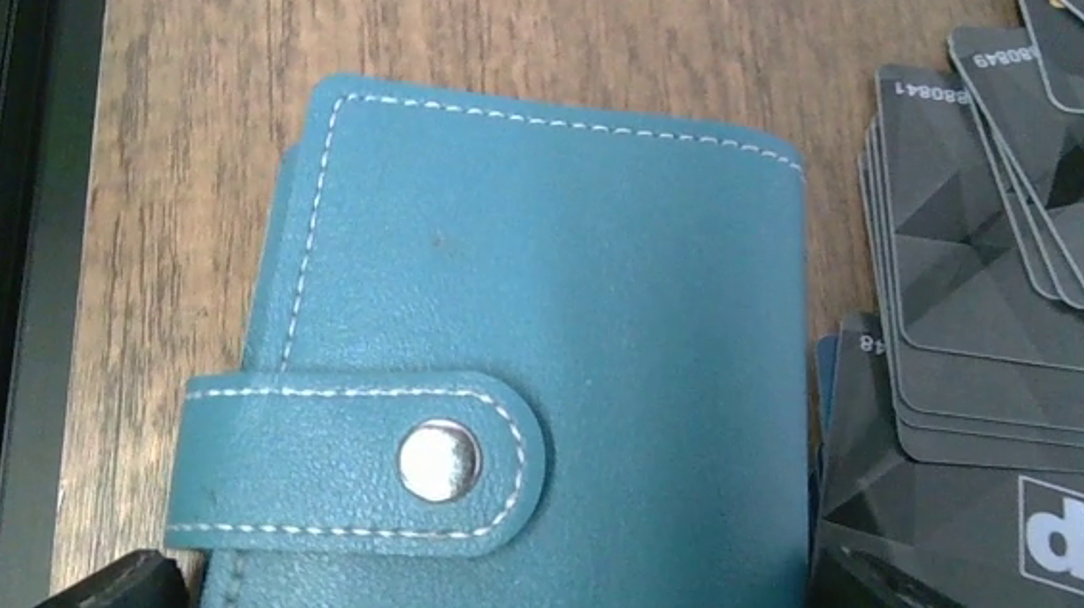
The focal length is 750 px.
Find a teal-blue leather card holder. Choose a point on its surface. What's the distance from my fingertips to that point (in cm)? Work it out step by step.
Where the fingertips would meet: at (497, 596), depth ≈ 9.5 cm
Teal-blue leather card holder: at (524, 305), depth ≈ 8.4 cm
Forward = object depth − fingertip depth = 8.4 − 9.5 = -1.1 cm
Right of the fingertips ≈ 0.3 cm
Down from the fingertips ≈ -3.7 cm
Total distance = √(forward² + right² + down²) = √((-1.1)² + 0.3² + (-3.7)²) = 3.9 cm
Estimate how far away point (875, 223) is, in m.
0.12
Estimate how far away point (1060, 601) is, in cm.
10.0
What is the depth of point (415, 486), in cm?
7.6
